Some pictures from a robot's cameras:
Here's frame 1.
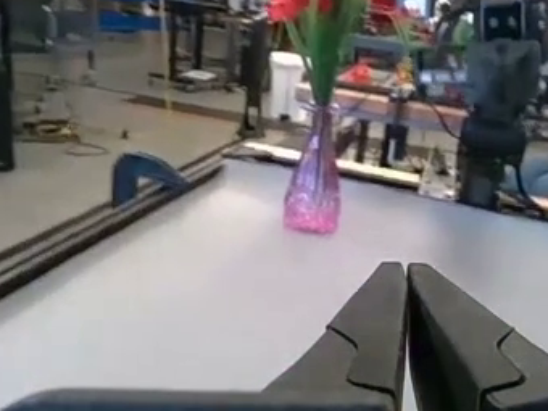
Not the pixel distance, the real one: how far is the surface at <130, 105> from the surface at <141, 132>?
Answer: 0.91 m
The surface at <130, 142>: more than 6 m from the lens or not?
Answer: no
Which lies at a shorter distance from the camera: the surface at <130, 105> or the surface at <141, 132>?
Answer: That would be the surface at <141, 132>.
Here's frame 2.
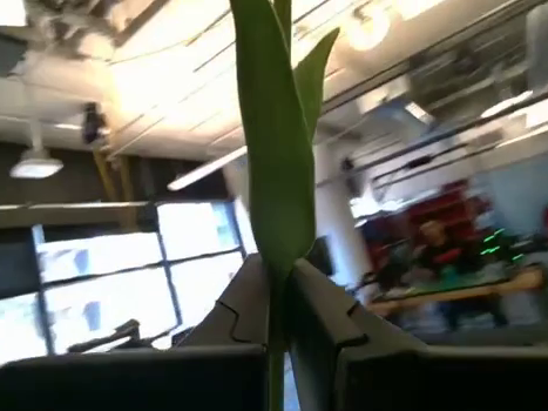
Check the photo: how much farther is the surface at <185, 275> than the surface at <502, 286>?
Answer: Close to 2.26 m.
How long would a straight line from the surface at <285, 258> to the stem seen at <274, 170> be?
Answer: Best guess: 0.02 m.
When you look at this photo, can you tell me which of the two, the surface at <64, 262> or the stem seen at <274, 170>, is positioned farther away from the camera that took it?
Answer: The surface at <64, 262>, I'd say.
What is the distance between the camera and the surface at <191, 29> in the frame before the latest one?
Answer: Depth: 5.83 m.
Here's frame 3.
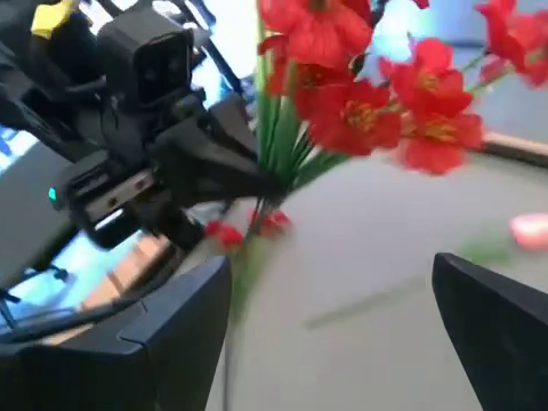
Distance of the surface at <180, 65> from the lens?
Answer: About 0.25 m from the camera.
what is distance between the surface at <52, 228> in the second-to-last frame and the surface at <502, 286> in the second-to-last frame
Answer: About 4.07 m apart.
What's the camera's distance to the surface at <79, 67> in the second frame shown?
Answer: Approximately 3.05 m.
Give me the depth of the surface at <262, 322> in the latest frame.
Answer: About 0.56 m.
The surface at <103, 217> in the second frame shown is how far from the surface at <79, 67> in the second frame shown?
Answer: Somewhere around 1.82 m.
